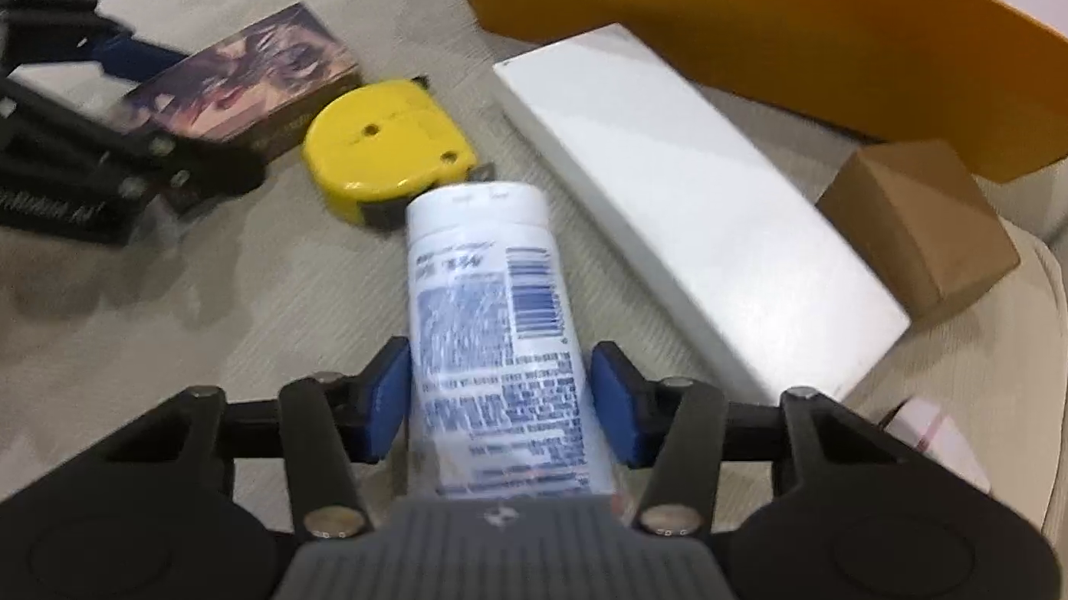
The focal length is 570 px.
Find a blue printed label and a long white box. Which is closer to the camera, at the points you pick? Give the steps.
Blue printed label: at (494, 340), depth ≈ 12.1 cm
Long white box: at (690, 210), depth ≈ 14.9 cm
Comparison: 12.1 < 14.9
Answer: blue printed label
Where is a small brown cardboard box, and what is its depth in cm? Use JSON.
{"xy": [920, 225], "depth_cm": 13.5}
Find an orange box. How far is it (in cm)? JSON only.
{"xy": [743, 11], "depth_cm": 17.8}
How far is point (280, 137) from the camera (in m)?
0.18
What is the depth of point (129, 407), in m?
0.14
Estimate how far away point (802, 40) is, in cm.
18.0
